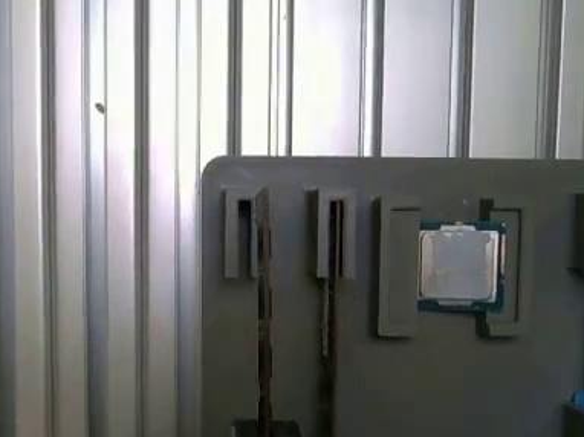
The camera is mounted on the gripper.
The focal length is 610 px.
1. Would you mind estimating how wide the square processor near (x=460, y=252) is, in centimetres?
3 centimetres
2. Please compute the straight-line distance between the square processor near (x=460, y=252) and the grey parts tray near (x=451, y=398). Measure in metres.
0.06 metres
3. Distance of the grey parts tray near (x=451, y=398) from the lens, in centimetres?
26 centimetres
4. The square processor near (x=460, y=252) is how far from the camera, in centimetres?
25 centimetres
